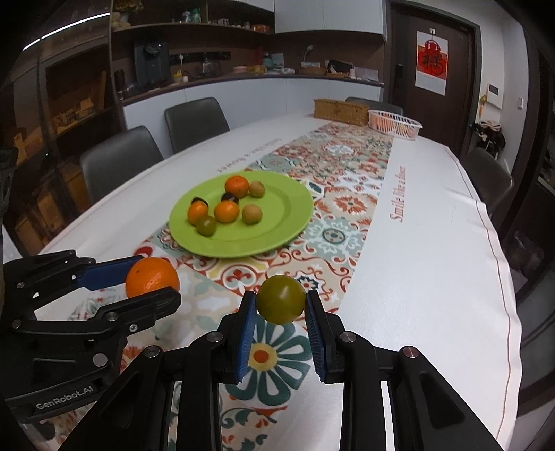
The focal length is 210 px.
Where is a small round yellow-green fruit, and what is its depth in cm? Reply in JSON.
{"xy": [281, 299], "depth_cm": 10.8}
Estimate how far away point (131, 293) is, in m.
0.108
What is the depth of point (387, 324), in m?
0.186
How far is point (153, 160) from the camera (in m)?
0.787
